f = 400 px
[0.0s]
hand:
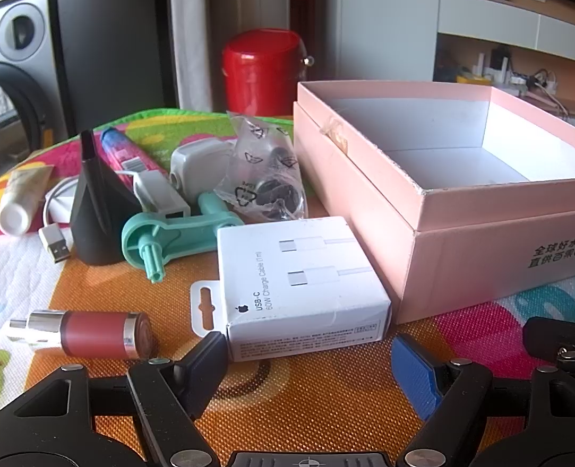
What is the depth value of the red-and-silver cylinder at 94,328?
~15 cm
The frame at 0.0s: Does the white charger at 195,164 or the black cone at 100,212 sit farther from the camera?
The white charger
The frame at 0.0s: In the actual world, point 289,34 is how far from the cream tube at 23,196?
~108 cm
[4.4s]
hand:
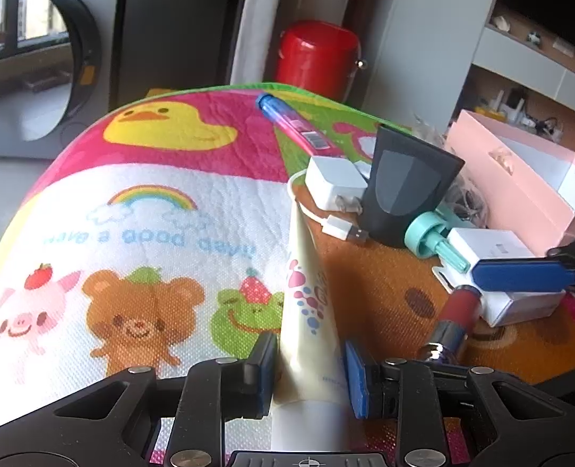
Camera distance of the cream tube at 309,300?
~15 cm
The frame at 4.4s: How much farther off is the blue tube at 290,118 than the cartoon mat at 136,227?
~16 cm
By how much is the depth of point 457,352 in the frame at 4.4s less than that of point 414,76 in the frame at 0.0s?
144 cm
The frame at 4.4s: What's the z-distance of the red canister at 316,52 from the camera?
~110 cm
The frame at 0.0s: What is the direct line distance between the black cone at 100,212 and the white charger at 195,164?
~8 cm
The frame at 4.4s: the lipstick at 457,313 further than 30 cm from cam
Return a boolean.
False
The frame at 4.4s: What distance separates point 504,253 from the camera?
~24 cm
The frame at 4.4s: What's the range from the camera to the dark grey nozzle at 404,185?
~25 cm
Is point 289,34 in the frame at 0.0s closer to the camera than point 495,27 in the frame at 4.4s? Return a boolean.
True
